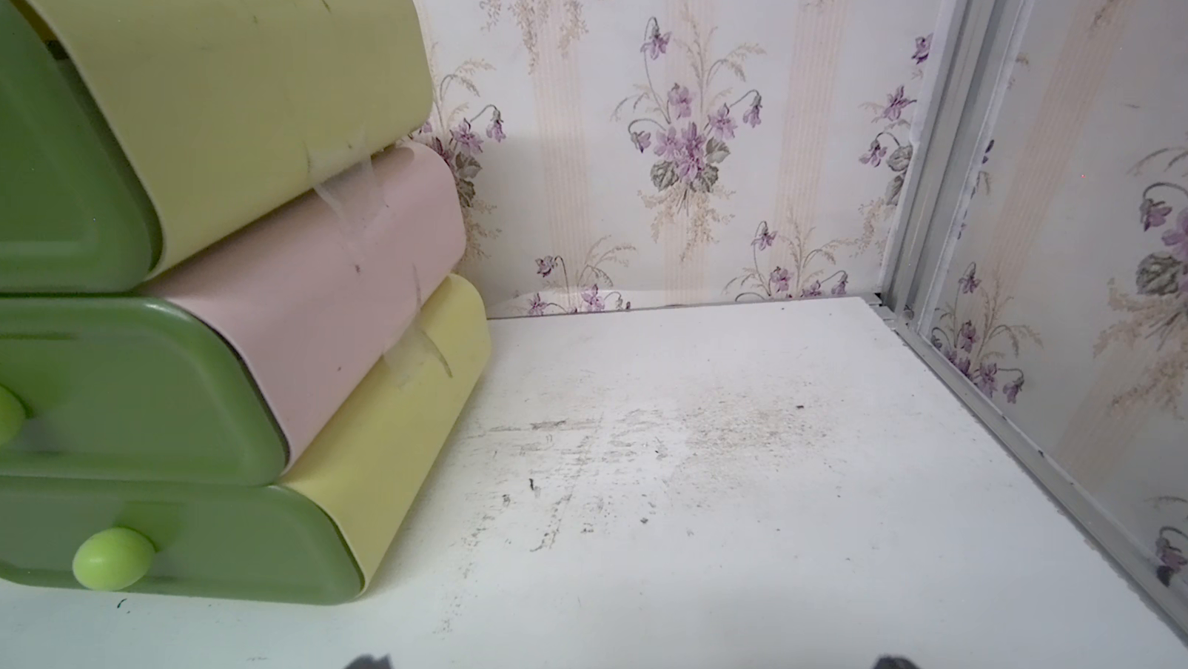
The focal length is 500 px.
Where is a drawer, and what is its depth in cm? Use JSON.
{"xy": [135, 190], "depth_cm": 13.3}
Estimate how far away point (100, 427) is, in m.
0.18
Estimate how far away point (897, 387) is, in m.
0.35
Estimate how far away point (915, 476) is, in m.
0.29
